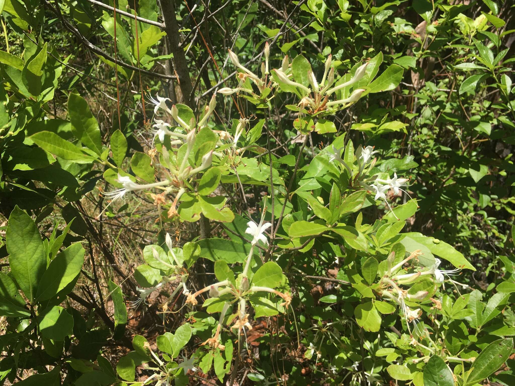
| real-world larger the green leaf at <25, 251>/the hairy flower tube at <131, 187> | the green leaf |
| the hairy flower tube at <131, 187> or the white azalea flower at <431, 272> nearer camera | the hairy flower tube |
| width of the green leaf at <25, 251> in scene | 2.8cm |
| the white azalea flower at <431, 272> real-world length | 5.5cm |
